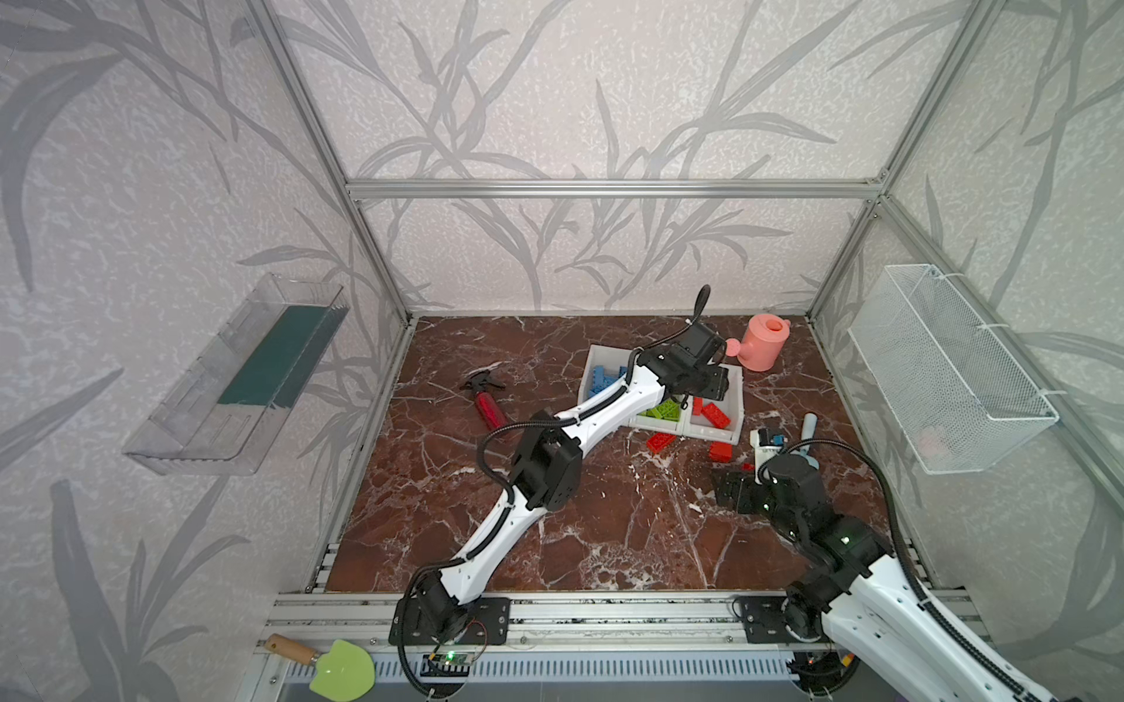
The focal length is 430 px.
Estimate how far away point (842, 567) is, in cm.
54.7
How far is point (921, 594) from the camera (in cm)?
50.2
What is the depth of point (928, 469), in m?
0.723
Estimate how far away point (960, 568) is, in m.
0.788
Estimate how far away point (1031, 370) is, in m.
0.640
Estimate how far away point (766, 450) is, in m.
0.724
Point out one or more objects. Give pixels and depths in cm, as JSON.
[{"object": "red lego by bin", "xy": [657, 441], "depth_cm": 95.7}, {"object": "pink watering can", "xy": [764, 337], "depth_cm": 102.4}, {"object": "white wire mesh basket", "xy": [967, 402], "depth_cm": 63.1}]
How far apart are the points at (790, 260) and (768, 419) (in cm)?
43.6
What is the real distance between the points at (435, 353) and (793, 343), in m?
0.962
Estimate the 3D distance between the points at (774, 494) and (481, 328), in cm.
85.9
